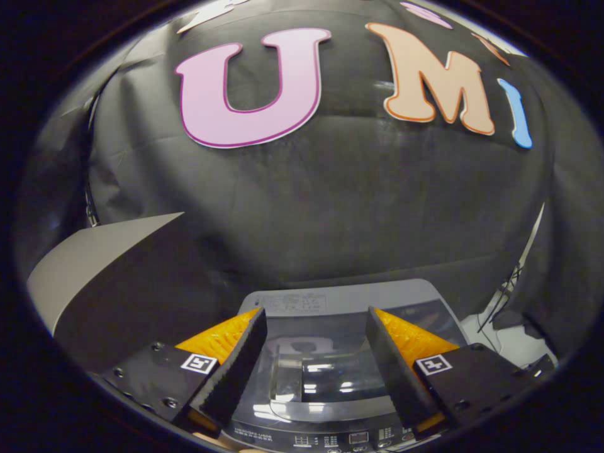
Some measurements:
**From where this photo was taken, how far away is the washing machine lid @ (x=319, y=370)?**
20.2 cm

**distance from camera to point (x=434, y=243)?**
40.3 cm

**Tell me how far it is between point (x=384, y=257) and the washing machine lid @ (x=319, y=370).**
29.8 cm

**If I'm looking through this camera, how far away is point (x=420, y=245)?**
40.4 cm

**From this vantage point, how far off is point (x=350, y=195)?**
35.5 cm

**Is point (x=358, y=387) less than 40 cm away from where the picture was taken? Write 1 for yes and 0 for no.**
1

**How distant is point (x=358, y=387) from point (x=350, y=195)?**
34.6 cm

